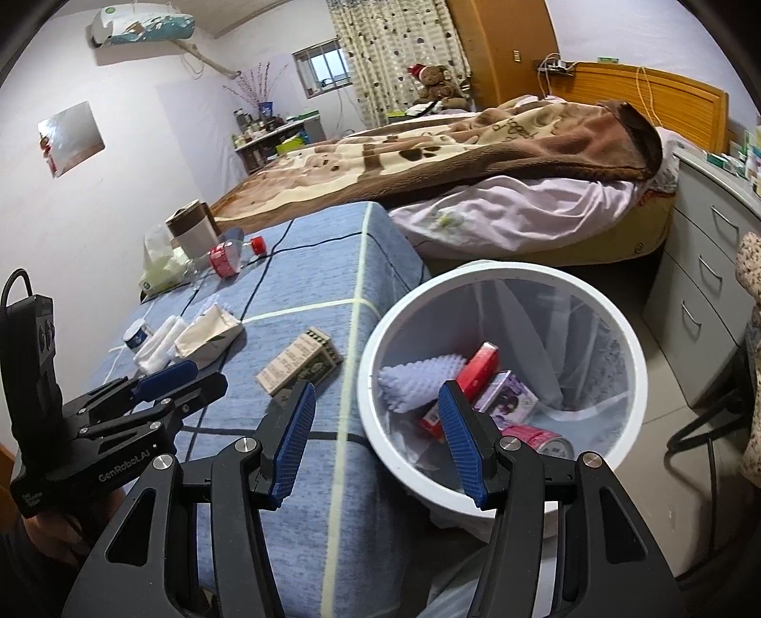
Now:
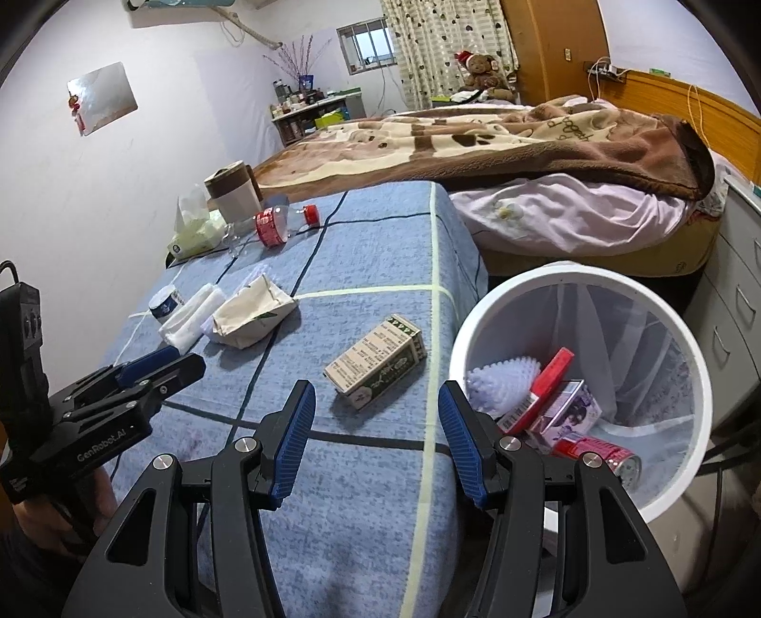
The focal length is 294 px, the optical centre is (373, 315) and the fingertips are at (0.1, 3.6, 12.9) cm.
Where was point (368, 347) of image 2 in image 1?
[288, 356]
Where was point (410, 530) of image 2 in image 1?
[326, 508]
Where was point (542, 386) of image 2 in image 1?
[466, 380]
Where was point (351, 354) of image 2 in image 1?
[275, 363]
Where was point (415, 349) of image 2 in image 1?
[328, 354]
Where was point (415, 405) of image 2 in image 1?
[331, 402]
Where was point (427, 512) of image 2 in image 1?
[341, 492]
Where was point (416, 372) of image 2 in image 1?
[334, 374]
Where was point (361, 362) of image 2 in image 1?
[282, 369]
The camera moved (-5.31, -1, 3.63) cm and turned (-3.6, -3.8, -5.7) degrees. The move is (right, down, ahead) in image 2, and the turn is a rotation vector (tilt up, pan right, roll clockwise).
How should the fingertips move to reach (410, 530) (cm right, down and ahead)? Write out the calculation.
Match in image 1: (326, 508)
Lens distortion: too large to triangulate
Depth by eye ≈ 13.6 cm
Right of the camera ≈ 2.2 cm
Down from the camera ≈ 12.4 cm
Offset = (right, down, depth) - fingertips = (2.2, 12.4, 13.6) - (0.1, 3.6, 12.9) = (2.1, 8.8, 0.7) cm
Would the fingertips close on that exact spot? no
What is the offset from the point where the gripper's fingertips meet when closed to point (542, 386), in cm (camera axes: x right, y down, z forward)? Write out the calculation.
Match in image 1: (466, 380)
Lens distortion: too large to triangulate
Depth by eye ≈ 23.3 cm
Right of the camera ≈ 15.6 cm
Down from the camera ≈ 6.5 cm
Offset = (right, down, depth) - fingertips = (15.6, 6.5, 23.3) - (0.1, 3.6, 12.9) = (15.5, 2.9, 10.4) cm
Would the fingertips close on that exact spot? no
